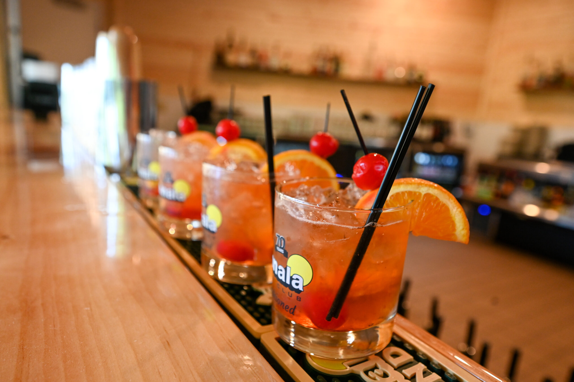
> From end to end, how long is the black straw located at (380, 199)?
a. 123 mm
b. 36 mm
c. 66 mm
d. 230 mm
a.
> How far off is the maraschino cherry located at (324, 140) from whoever took this picture?
a. 2726 mm
b. 701 mm
c. 356 mm
d. 1382 mm
c.
> Let's figure out how wide the glass with yellow logo located at (325, 266) is.
a. 52 mm
b. 91 mm
b.
